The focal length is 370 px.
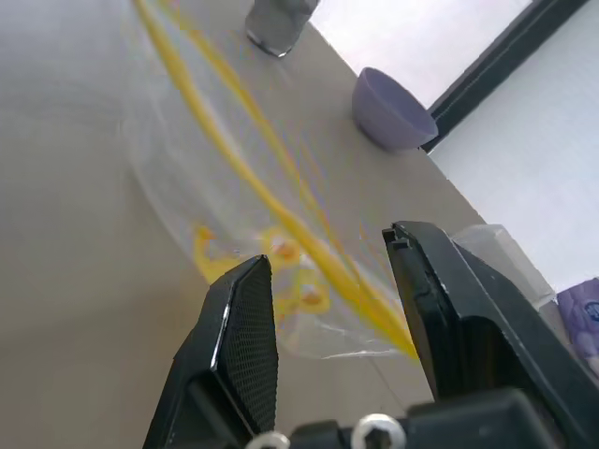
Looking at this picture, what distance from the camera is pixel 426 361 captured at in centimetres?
7.2

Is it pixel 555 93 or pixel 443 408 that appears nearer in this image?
pixel 443 408

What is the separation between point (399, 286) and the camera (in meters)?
0.086

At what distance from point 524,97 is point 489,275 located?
0.809 metres

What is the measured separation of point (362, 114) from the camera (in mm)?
460

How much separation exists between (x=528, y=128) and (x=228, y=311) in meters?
0.824

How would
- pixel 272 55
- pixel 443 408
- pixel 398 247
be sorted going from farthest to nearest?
1. pixel 272 55
2. pixel 398 247
3. pixel 443 408

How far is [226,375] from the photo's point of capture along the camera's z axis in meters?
0.063

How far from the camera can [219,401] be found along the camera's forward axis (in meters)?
0.064

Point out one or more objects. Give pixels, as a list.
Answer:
- bag [235,168]

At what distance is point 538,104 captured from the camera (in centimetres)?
69.9

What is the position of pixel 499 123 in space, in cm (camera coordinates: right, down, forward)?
(41.5, -20.3, 74.5)

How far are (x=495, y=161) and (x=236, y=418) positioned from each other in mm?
832

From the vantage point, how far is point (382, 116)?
0.437 meters

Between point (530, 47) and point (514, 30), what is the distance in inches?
1.75

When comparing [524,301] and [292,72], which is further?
[292,72]

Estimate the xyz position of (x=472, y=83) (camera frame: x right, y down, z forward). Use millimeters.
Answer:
(368, -292, 763)

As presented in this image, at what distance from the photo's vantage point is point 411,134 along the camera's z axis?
17.36 inches
